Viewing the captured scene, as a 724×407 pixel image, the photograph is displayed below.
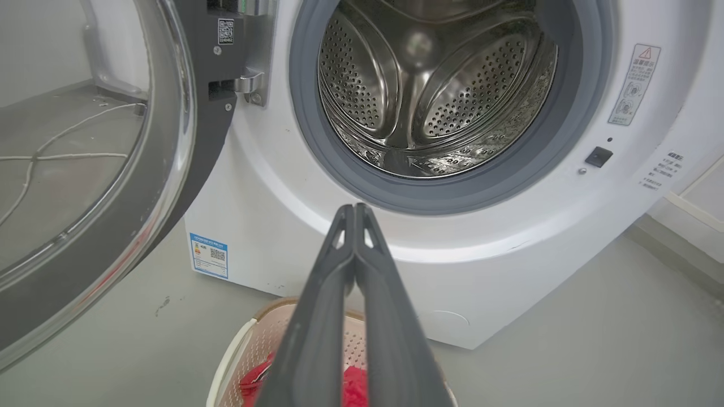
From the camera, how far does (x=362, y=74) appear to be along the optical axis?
66.6 centimetres

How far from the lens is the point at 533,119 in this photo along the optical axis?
1.187 feet

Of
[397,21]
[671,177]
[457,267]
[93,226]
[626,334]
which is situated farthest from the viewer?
[626,334]

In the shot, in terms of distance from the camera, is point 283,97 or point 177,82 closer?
point 177,82

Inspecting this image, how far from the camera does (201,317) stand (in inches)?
20.34

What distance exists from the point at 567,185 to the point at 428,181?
0.185 meters

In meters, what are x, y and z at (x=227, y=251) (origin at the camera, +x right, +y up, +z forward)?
(-0.237, -0.099, 0.496)

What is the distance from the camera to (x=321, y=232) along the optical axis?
435 mm

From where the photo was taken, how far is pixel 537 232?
0.390 metres

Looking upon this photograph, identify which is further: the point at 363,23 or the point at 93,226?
the point at 363,23

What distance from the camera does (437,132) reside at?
73.2 centimetres

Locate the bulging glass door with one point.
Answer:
(85, 169)

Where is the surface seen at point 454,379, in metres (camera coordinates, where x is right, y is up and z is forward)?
(0.188, -0.367, 0.549)

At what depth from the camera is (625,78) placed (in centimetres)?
27.4

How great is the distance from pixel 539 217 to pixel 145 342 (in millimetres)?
658

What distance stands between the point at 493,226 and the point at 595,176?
13.9 cm

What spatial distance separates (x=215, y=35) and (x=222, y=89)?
5.4 cm

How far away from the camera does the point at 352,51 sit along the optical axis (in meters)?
0.639
